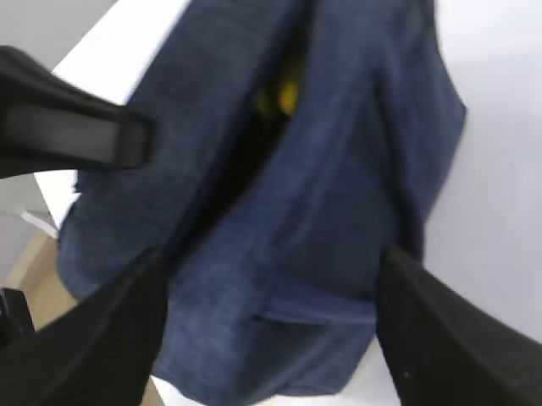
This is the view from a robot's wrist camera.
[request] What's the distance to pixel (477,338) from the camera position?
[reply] 74mm
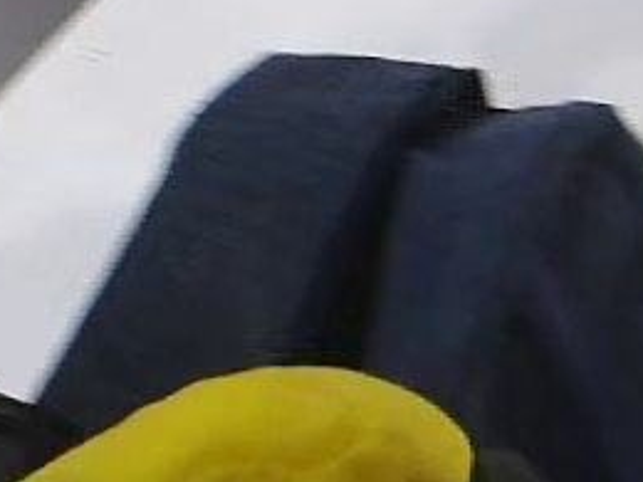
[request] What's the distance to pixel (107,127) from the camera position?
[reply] 658mm
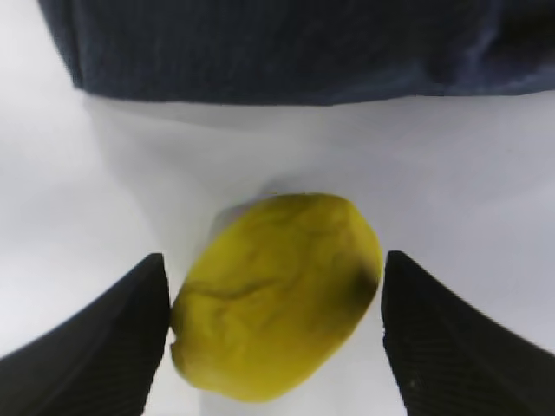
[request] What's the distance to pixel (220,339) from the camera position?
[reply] 107mm
